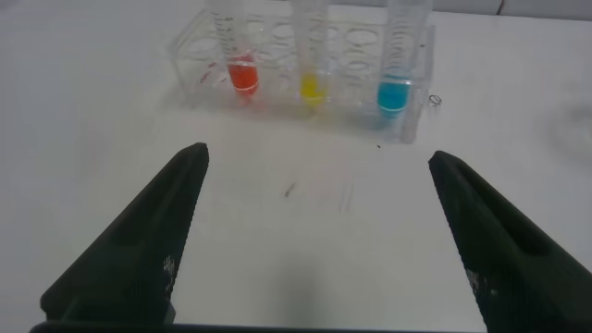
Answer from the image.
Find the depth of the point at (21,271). 24.6 cm
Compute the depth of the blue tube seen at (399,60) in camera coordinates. 24.1 cm
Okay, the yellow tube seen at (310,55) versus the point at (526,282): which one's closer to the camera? the point at (526,282)
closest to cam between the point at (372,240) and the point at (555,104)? the point at (372,240)
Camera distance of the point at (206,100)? 35.3 cm
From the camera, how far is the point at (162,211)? 8.5 cm
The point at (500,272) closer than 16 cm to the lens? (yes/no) yes
